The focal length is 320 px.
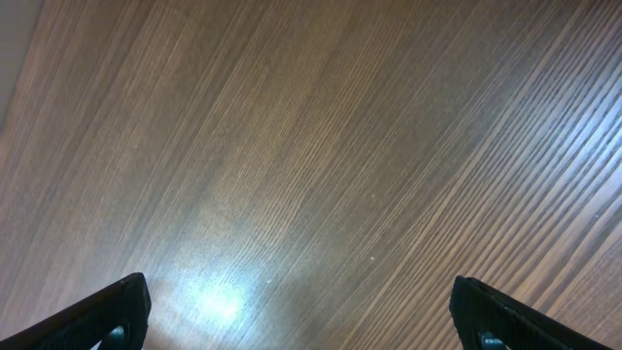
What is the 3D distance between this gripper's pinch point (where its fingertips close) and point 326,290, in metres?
0.274

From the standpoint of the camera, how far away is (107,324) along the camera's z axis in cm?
7.4

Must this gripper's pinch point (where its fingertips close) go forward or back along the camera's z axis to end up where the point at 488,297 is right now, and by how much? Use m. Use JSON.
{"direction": "back", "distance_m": 0.017}

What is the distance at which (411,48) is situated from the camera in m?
0.308

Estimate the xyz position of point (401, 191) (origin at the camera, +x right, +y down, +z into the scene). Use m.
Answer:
(0.096, 0.018, 0.324)

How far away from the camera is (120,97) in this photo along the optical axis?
372 millimetres

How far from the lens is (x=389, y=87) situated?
1.035 ft

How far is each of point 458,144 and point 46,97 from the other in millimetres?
488

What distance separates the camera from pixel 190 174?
0.366 meters

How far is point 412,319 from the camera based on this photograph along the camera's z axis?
1.103 ft

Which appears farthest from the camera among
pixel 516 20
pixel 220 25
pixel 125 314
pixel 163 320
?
pixel 163 320

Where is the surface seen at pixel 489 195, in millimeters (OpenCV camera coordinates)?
(178, 22, 309)

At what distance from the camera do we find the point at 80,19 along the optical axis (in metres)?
0.371

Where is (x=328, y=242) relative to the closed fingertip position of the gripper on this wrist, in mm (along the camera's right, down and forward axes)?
(22, 40, 249)

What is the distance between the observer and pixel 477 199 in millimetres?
311

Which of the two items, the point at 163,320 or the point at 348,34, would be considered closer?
the point at 348,34

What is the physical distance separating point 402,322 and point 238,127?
0.277m

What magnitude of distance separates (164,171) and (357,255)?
242 mm

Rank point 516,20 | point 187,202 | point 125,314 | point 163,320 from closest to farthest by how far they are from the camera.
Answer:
point 125,314
point 516,20
point 187,202
point 163,320

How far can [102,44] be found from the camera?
369 millimetres

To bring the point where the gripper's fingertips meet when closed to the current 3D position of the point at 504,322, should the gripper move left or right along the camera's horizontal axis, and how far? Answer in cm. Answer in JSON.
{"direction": "right", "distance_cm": 4.5}

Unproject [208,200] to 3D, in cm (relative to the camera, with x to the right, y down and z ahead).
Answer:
(-11.5, 3.1, 36.5)

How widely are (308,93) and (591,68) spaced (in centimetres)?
26.0

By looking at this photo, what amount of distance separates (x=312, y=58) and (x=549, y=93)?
227mm

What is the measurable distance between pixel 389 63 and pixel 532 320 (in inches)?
11.27

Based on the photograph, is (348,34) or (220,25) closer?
(348,34)

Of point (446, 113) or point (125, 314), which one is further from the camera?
point (446, 113)
